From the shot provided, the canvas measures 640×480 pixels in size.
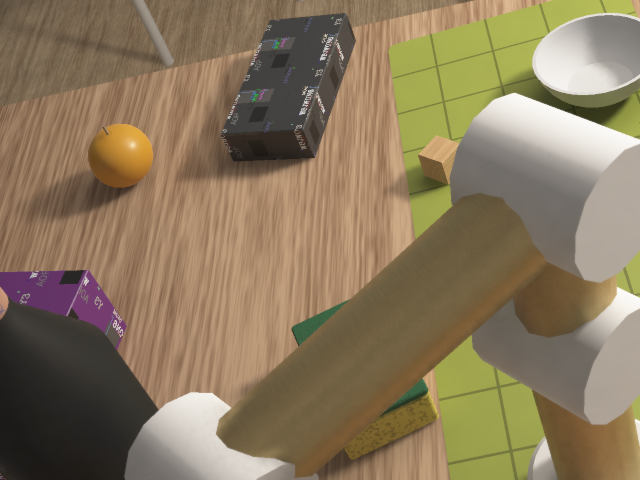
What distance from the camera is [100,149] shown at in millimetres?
1052

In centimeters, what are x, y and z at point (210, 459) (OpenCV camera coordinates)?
(-5.3, 10.6, 54.4)

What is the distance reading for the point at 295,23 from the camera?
1.12 m

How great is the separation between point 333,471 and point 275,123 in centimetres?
35.6

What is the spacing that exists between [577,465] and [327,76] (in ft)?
1.71

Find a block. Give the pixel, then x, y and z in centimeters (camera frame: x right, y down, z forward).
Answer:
[438, 159], at (9.9, -6.7, 94.3)

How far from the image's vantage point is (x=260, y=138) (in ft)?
3.38

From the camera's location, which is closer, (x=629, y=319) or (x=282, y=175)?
(x=629, y=319)

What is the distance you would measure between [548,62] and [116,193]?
423mm

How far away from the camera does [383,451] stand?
0.80m

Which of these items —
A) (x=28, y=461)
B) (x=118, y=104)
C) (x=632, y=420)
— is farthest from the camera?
(x=118, y=104)

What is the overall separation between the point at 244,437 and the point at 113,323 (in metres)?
0.42

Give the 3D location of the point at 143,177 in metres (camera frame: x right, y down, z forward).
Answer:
(-0.169, -0.060, 1.077)

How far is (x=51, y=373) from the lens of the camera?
0.58 meters

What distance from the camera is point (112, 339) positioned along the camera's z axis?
938mm

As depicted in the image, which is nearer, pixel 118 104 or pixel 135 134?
pixel 135 134

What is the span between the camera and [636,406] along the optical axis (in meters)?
0.76

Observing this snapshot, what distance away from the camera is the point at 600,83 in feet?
3.21

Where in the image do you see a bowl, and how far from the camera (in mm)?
(591, 60), 999 mm
